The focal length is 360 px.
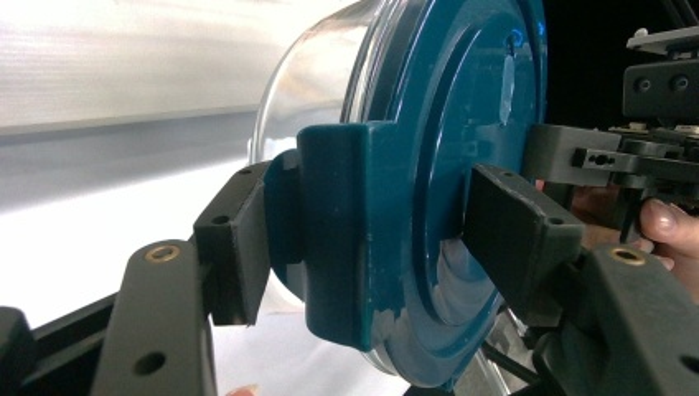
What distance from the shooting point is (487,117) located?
0.410 feet

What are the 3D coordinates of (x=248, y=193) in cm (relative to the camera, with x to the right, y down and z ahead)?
(-2.4, -0.1, 8.6)

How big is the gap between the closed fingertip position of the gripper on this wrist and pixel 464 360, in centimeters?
8.4

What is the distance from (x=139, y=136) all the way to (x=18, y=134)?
0.065 metres

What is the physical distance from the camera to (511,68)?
0.452 ft

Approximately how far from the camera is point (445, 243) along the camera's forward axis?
4.33 inches

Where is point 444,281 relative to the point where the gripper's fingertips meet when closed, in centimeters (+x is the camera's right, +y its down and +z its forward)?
(2.1, 2.5, 0.5)

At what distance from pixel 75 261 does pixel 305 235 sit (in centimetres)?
19.2

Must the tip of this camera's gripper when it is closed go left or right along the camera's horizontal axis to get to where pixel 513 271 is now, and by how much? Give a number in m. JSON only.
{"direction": "right", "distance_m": 0.031}

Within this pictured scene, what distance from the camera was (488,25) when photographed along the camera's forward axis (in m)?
0.110

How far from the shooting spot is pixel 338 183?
0.268 ft

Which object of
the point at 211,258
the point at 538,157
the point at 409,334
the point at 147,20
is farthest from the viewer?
the point at 147,20

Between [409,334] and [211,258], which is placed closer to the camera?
[211,258]

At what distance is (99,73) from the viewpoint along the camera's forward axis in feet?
0.788

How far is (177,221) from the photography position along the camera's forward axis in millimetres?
254

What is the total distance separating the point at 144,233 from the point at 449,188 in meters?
0.214

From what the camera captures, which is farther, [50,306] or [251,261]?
[50,306]

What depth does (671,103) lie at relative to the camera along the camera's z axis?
195 millimetres

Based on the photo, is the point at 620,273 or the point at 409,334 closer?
the point at 620,273

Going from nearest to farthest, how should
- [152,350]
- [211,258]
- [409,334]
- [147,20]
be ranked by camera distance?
[152,350], [211,258], [409,334], [147,20]

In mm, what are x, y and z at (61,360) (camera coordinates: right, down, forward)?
(-48, 27, 59)

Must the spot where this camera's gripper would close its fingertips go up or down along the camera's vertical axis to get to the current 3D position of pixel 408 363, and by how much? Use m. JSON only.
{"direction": "down", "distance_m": 0.047}

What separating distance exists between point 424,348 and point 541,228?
0.059 metres

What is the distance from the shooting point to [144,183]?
9.79 inches

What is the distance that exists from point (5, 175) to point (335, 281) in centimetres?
22.4

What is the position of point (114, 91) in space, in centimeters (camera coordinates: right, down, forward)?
(-16.0, -7.3, 24.2)

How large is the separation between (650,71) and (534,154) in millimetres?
115
